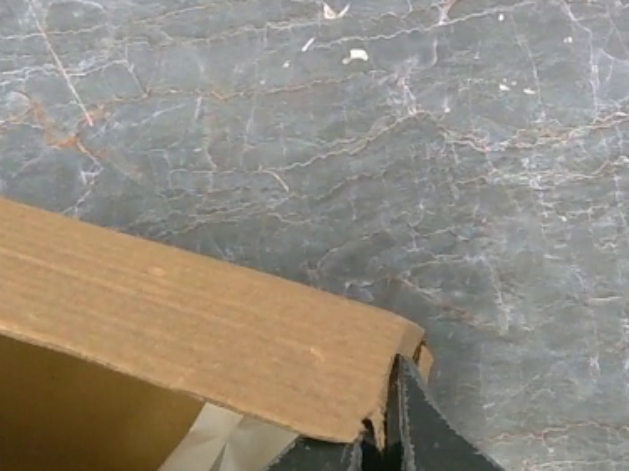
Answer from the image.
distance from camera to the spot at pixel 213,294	13.7 cm
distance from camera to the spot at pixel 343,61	29.2 cm
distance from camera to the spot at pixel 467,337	24.7 cm
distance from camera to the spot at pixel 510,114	26.9 cm
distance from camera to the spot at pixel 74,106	31.4 cm
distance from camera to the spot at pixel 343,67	29.1 cm
